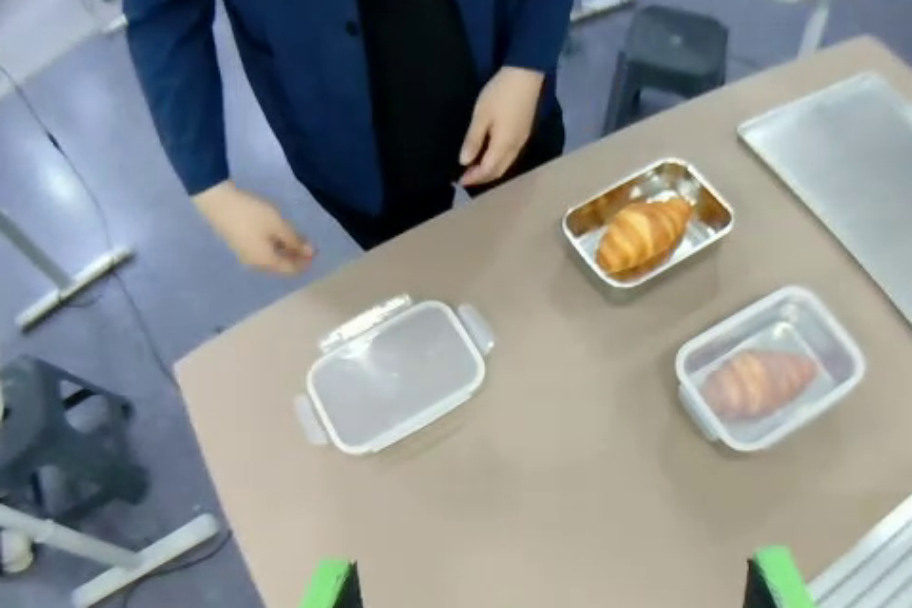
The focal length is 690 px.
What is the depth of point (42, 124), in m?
2.031
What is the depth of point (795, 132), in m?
0.901
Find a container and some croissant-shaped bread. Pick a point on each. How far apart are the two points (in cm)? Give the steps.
Container: pixel (789, 322), depth: about 76.0 cm
Croissant-shaped bread: pixel (755, 380), depth: about 73.7 cm
Offset in the image plane: about 8.4 cm
Depth offset = 76.0 - 73.7 = 2.3 cm
Total distance = sqrt(offset in the image plane^2 + depth offset^2) = sqrt(8.4^2 + 2.3^2) = 8.7 cm
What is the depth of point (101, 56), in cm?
238.3
